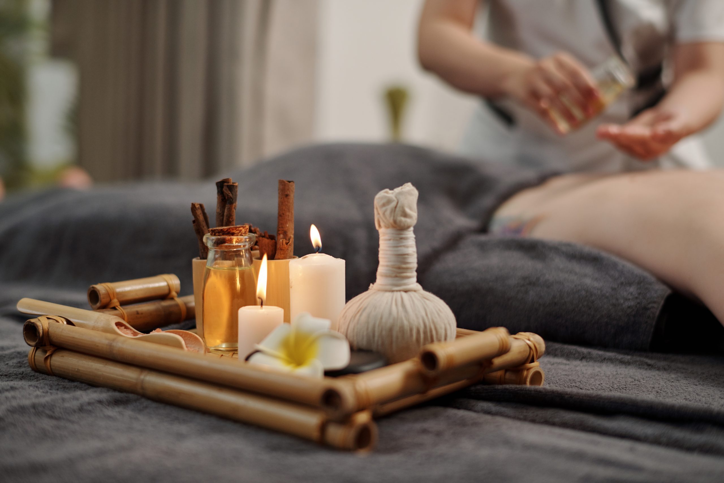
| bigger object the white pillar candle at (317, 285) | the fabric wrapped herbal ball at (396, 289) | fabric wrapped herbal ball |
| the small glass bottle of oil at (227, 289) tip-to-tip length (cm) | 11.3 |
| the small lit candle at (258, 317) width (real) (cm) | 3.9 |
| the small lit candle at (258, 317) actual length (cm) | 9.4 |
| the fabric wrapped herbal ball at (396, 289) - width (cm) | 8.4 |
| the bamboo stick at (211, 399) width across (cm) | 2.2 |
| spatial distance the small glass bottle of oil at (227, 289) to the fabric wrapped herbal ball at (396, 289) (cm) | 17.8 |
